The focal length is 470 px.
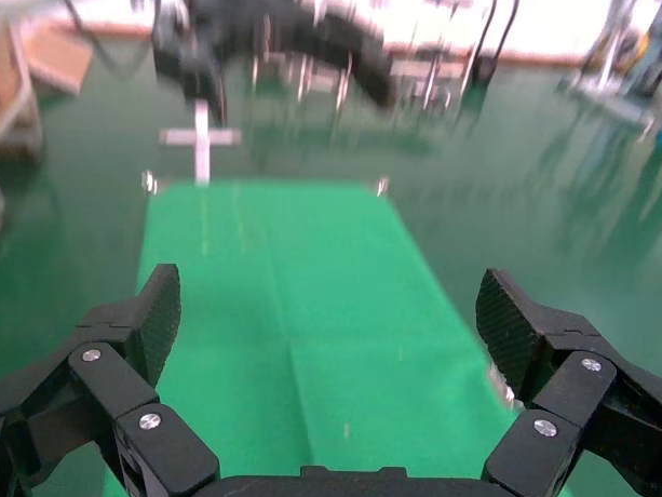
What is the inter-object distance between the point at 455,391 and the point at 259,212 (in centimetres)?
63.7

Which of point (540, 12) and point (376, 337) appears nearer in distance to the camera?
point (376, 337)

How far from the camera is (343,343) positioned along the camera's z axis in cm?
84.8

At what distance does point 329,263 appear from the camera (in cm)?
103.1

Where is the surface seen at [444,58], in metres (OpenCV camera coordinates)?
(0.841, -1.417, 3.582)

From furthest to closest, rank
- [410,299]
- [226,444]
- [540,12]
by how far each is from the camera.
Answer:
[540,12], [410,299], [226,444]

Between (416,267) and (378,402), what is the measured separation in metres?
0.372

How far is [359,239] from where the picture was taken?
1111mm

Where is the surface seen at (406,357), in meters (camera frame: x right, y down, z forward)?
(0.131, 0.190, 0.832)

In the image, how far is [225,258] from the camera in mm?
1015

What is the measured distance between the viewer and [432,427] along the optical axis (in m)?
0.715

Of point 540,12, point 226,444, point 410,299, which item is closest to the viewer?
point 226,444

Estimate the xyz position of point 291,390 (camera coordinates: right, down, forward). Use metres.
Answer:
(-0.065, 0.229, 0.755)

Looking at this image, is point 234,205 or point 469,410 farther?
point 234,205

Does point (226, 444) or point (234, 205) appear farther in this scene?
point (234, 205)

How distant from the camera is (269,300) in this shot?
0.920m

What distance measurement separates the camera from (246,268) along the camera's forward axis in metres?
0.997

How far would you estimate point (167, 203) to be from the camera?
1188mm

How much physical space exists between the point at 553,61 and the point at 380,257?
4.016 meters

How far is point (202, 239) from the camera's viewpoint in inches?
42.06

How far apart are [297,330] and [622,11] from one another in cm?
419.2

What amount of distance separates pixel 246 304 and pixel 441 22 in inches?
126.44

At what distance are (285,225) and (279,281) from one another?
0.208 meters
